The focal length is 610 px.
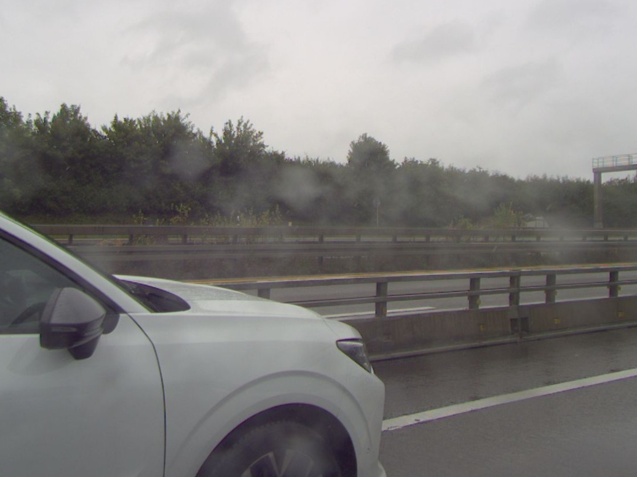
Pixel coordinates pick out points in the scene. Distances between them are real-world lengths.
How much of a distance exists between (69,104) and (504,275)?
117 feet

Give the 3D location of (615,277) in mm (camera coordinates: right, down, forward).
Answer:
(4124, 503, 9365)

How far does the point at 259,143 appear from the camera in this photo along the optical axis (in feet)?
153

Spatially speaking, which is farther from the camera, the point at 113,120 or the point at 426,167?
the point at 426,167

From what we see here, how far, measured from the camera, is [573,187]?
71351mm

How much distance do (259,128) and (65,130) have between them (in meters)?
15.6

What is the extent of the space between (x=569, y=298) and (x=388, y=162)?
45.1 meters

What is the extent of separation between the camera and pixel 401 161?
55.4 meters

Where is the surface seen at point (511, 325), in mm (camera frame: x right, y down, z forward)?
(2282, 997, 7835)

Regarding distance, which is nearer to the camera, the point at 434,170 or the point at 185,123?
the point at 185,123

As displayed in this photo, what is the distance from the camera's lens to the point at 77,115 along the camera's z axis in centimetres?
3694

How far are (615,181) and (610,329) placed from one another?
75.1 metres

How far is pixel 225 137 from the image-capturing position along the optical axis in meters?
44.3

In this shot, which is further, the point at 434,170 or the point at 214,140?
the point at 434,170

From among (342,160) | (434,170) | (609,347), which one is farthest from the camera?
(434,170)

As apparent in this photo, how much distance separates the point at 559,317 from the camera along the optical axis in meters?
8.59

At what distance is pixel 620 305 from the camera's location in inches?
370

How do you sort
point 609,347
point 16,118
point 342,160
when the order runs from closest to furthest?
1. point 609,347
2. point 16,118
3. point 342,160

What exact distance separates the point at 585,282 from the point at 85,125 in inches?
1301

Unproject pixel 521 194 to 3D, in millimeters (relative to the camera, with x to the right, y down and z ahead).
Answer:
(20004, -4355, 64939)

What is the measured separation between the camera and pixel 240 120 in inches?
1798

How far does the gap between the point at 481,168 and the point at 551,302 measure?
55319 mm

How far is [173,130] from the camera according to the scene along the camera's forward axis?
39751mm
